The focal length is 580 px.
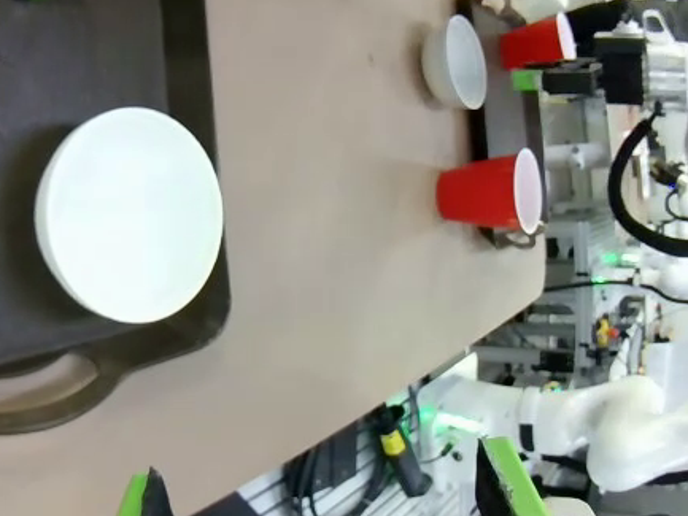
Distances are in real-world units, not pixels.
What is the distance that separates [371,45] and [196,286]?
368 millimetres

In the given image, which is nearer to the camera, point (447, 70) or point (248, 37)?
point (248, 37)

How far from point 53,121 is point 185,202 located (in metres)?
0.09

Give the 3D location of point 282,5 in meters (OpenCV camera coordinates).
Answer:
(-0.050, -0.215, 0.458)

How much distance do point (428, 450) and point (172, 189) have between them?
2.560 ft

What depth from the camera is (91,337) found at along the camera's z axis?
1.033ft

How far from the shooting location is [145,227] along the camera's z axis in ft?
0.95

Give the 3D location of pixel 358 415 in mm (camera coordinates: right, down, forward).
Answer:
(15, 154, 553)

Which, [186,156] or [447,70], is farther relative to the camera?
[447,70]

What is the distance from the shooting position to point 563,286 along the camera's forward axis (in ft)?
7.60

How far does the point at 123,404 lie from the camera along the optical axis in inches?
13.21

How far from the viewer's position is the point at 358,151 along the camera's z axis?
55.2cm

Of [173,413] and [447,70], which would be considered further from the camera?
[447,70]

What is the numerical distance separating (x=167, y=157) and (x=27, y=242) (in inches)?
3.57

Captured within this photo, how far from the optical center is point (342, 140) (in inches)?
20.82

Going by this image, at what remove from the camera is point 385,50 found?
0.60 m

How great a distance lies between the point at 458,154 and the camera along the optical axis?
0.75 metres

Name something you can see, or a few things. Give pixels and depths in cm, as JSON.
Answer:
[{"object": "white bowl", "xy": [131, 237], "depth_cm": 28.1}]
